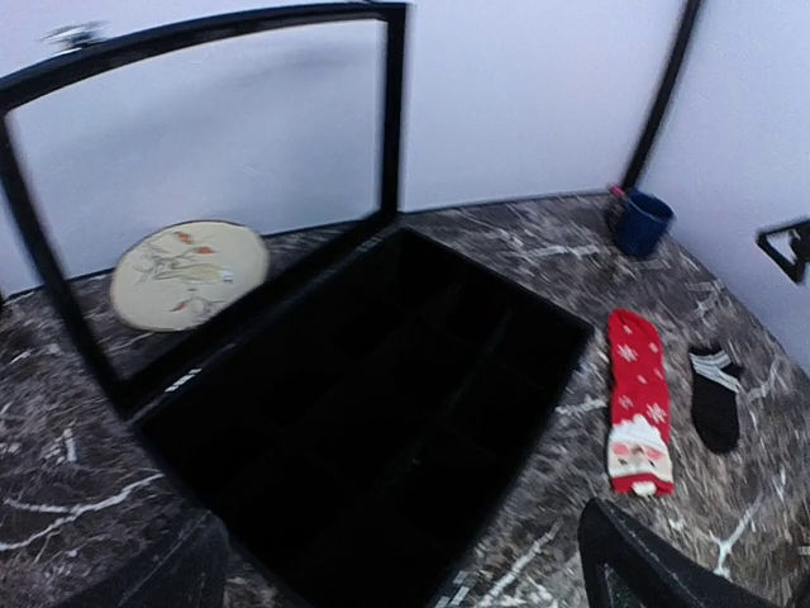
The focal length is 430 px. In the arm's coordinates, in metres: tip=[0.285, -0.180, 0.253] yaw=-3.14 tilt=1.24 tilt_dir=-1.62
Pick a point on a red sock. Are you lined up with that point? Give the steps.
Red sock: at (635, 399)
Where the gripper would land, going straight down: below the image
Gap right in the image ≈ 0.290 m
Gap up in the image ≈ 0.204 m
Image right, in the arm's axes = (cos(yaw), sin(yaw)) = (cos(-3.14), sin(-3.14)) = (-1.000, -0.002)
Image up, in the arm's axes = (-sin(yaw), cos(yaw)) = (0.002, -1.000)
Move = gap right × image right + gap up × image up = 0.290 × (-1.000, -0.002) + 0.204 × (0.002, -1.000) = (-0.290, -0.205) m
New position = tip + move = (0.285, -0.180) + (-0.290, -0.205) = (-0.005, -0.385) m
Length of the move = √((-0.290)² + (-0.205)²) = 0.355 m
Lined up (within 0.02 m)? 0.355 ≥ 0.02, so no
